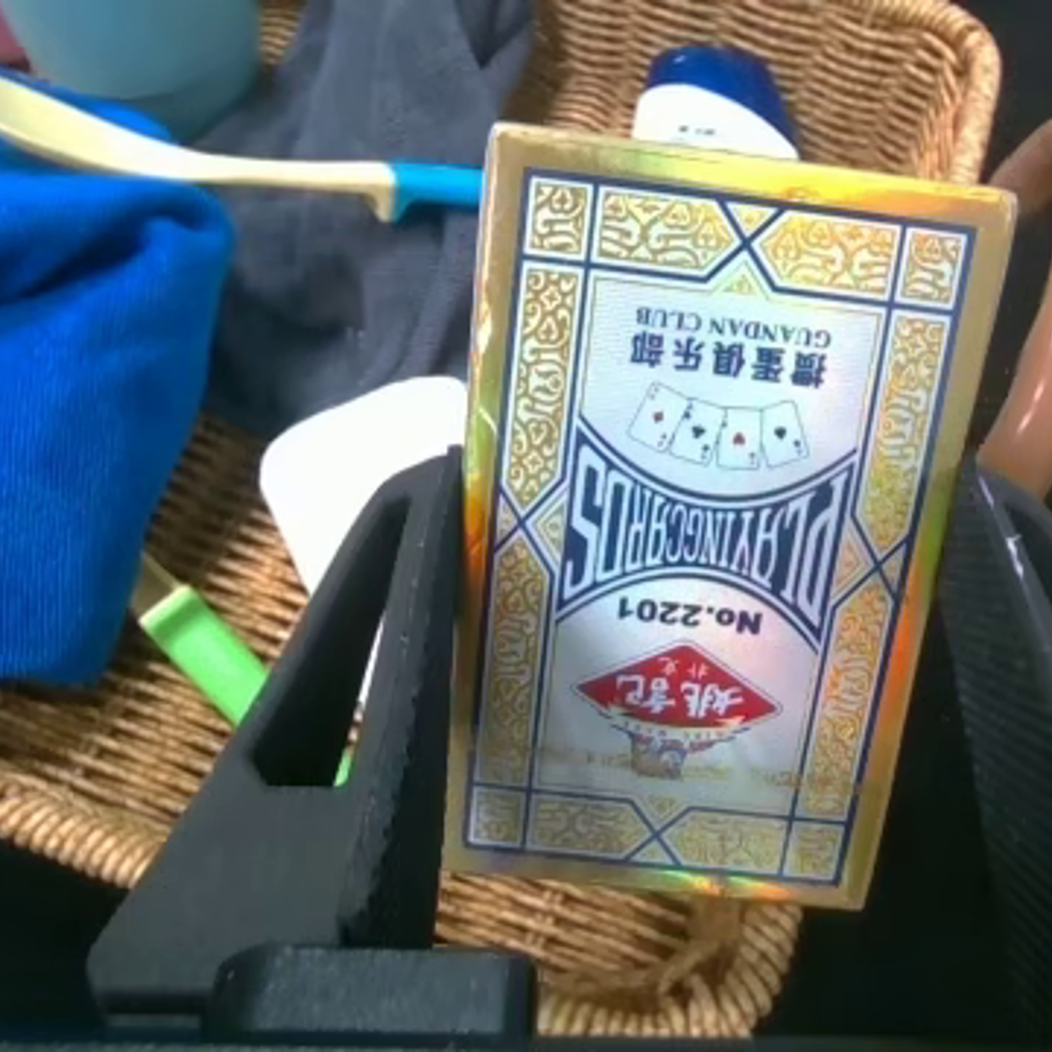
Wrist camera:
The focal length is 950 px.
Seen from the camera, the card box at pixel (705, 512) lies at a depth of 5 inches.
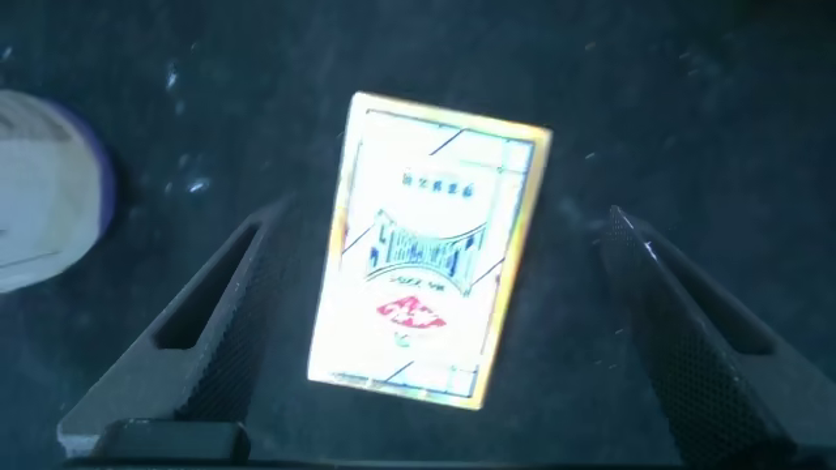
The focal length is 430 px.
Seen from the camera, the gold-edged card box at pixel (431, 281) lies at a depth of 5 inches.
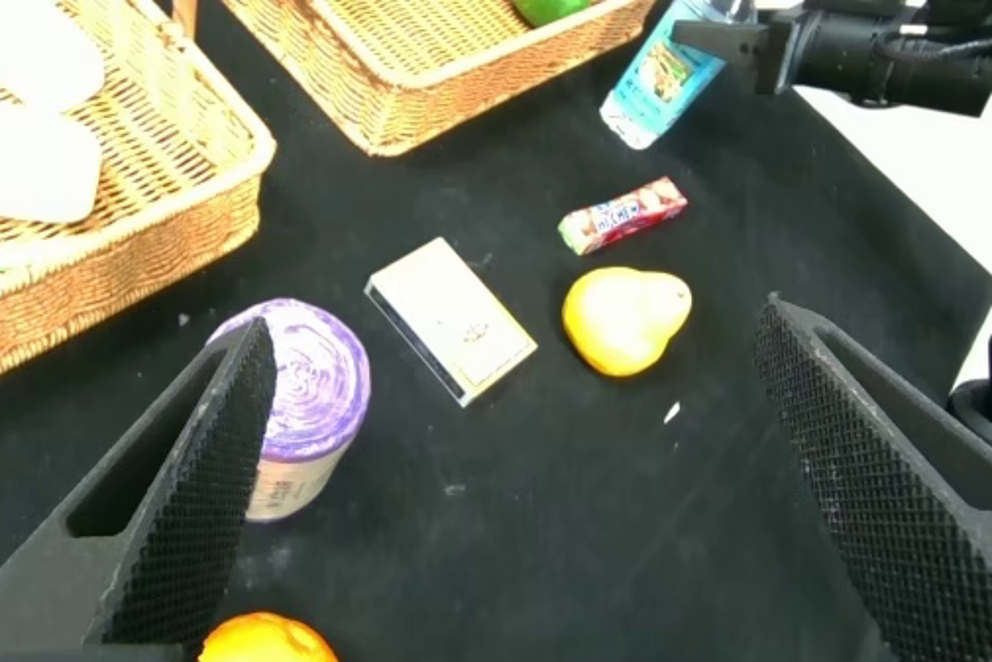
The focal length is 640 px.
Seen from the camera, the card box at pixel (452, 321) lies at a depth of 15 inches.
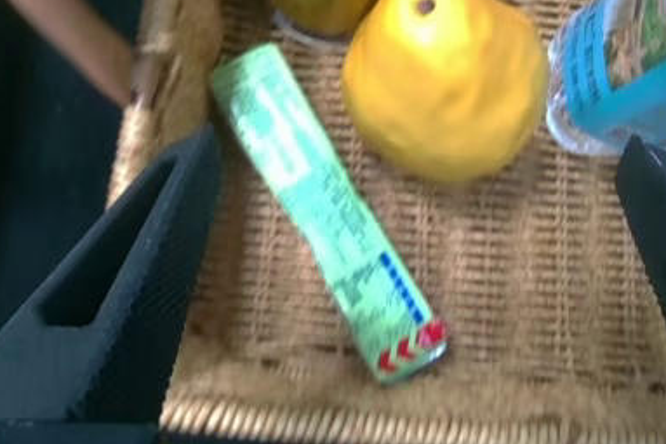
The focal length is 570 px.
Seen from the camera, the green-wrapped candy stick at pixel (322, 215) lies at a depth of 8 inches.
